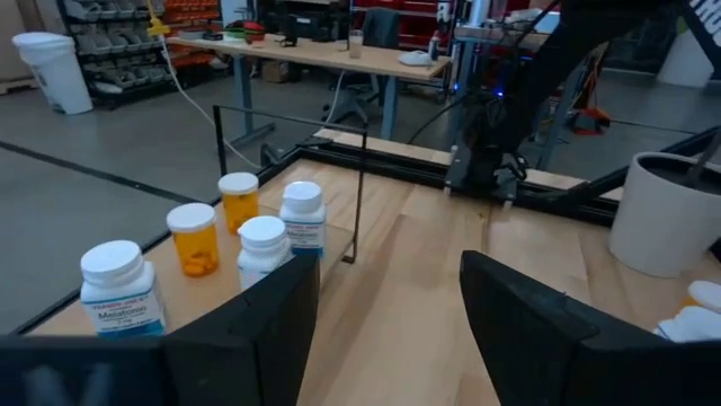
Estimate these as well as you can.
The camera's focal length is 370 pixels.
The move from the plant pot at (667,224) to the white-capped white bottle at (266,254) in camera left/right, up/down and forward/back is 0.47 meters left, 0.02 meters down and 0.14 meters back.
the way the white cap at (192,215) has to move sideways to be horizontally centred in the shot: right.
